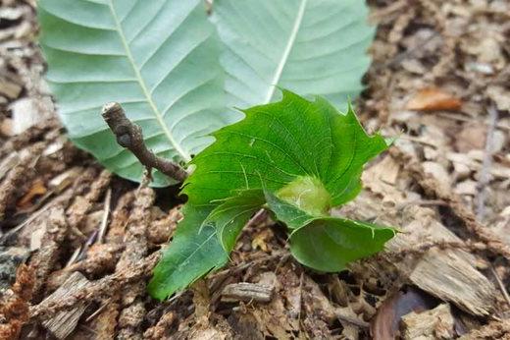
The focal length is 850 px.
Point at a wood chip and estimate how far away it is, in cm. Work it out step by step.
Position in the image: (454, 281)
Endpoints: (420, 261), (492, 304)
Apparent size = √((492 − 420)² + (304 − 261)²) = 84 px
True size ≈ 2.5 cm
Depth = focal length × true size / apparent size = 850 × 2.5 / 84 = 25.3 cm
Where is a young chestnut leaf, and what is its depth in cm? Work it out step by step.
Position in the image: (280, 179)
Endpoints: (149, 285), (381, 136)
Apparent size = √((381 − 149)² + (285 − 136)²) = 276 px
True size ≈ 7.7 cm
Depth = focal length × true size / apparent size = 850 × 7.7 / 276 = 23.7 cm
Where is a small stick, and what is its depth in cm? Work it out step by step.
Position in the image: (485, 164)
Endpoints: (479, 220), (493, 106)
Apparent size = √((493 − 479)² + (220 − 106)²) = 115 px
True size ≈ 4.0 cm
Depth = focal length × true size / apparent size = 850 × 4.0 / 115 = 29.6 cm
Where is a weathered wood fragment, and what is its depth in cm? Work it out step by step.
Position in the image: (246, 292)
Endpoints: (222, 292), (272, 292)
Apparent size = 272 − 222 = 50 px
True size ≈ 1.5 cm
Depth = focal length × true size / apparent size = 850 × 1.5 / 50 = 25.5 cm
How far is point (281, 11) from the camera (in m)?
0.311
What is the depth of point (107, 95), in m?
0.277
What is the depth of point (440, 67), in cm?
33.3
